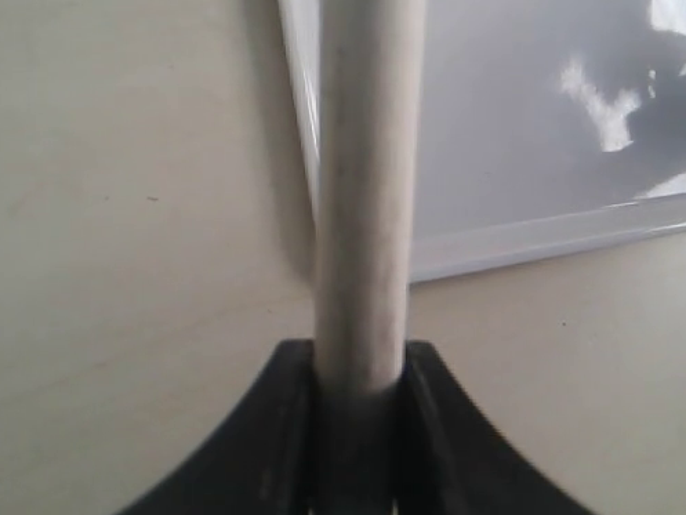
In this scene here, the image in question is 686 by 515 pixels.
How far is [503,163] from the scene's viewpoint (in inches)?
13.01

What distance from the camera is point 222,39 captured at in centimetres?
29.1

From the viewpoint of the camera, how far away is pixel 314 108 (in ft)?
0.96

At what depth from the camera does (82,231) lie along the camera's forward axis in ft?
0.89

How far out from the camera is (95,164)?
0.893 ft

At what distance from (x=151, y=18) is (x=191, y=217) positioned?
85 mm

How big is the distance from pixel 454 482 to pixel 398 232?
3.0 centimetres

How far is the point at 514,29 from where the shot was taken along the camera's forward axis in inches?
13.26

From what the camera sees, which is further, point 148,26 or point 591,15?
point 591,15

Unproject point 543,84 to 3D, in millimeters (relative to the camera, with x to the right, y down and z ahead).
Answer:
(102, -88, 341)

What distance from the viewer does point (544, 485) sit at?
7.7 centimetres

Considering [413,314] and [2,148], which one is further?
[413,314]

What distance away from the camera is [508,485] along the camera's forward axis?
0.249 ft

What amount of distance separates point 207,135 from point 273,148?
0.03 metres

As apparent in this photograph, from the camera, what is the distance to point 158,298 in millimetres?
278

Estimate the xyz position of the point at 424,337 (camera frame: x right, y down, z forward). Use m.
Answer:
(0.037, 0.037, 0.314)

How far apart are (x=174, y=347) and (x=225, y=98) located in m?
0.11

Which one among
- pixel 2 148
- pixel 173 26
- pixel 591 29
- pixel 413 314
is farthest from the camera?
pixel 591 29

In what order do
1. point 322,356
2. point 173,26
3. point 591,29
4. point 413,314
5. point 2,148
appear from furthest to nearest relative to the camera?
point 591,29, point 413,314, point 173,26, point 2,148, point 322,356

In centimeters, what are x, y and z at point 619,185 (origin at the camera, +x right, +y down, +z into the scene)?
(14.4, -3.7, 35.1)

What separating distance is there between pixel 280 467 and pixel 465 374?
250 mm

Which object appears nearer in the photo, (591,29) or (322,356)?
(322,356)

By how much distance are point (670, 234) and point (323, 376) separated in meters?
0.32
